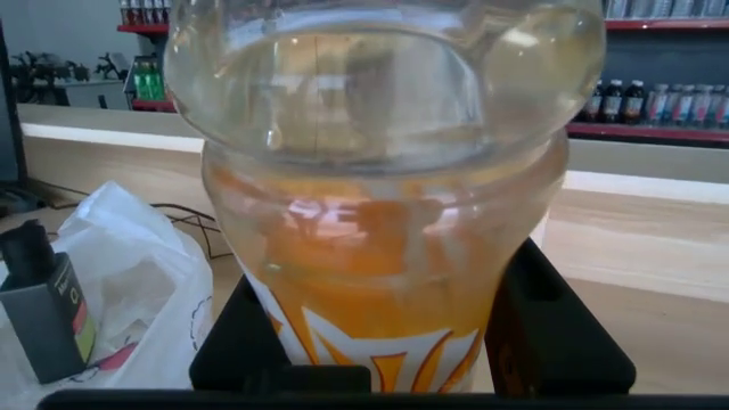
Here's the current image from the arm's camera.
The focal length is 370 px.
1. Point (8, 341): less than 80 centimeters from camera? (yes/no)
Yes
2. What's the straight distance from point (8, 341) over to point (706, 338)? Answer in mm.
717 millimeters
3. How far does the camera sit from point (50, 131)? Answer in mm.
565 millimeters
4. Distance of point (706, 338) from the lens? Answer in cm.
38.9 centimeters
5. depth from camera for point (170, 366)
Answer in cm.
31.2 centimeters
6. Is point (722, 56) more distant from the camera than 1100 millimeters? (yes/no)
Yes
